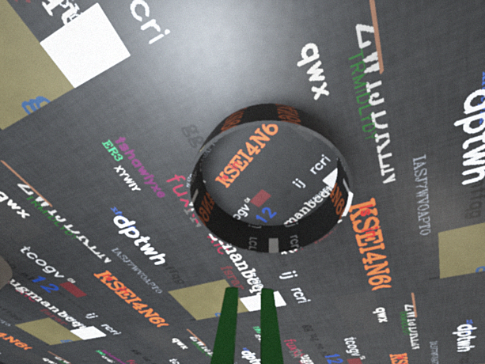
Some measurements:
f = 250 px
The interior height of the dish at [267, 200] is 0.028 metres.
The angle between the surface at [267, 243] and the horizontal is 89°.
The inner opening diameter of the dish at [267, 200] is 0.098 metres.
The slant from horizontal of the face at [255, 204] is 0°.
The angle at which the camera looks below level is 56°.
